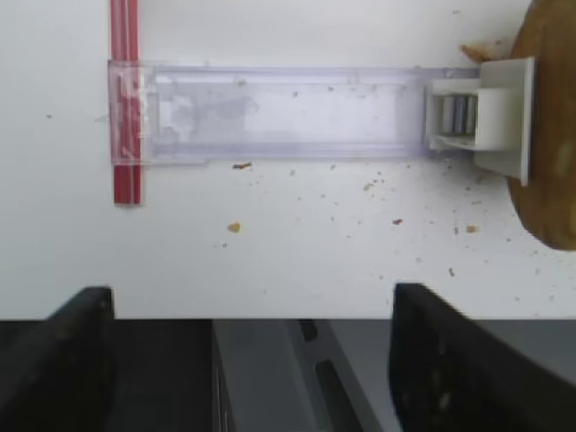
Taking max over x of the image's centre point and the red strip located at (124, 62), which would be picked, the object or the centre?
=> the centre
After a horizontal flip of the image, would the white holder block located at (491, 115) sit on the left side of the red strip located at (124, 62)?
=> yes
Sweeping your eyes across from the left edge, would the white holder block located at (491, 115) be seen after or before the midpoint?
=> after
